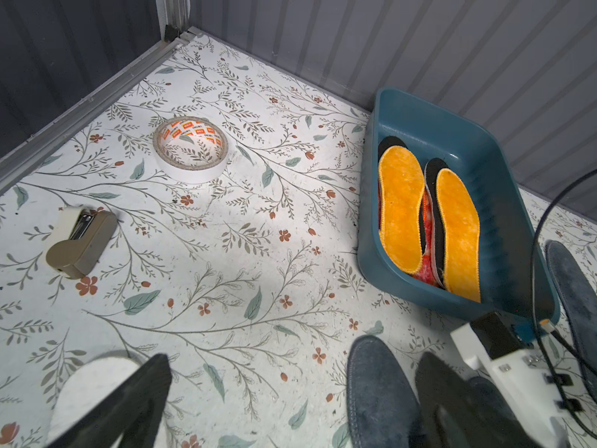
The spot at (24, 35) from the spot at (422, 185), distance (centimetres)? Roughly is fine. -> About 56 cm apart.
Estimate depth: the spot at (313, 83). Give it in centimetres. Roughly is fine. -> Roughly 55 cm.
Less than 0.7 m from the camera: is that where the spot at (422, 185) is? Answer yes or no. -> yes
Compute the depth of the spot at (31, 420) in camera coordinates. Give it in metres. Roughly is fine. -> Depth: 0.18 m.
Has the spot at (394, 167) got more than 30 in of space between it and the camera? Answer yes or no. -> no
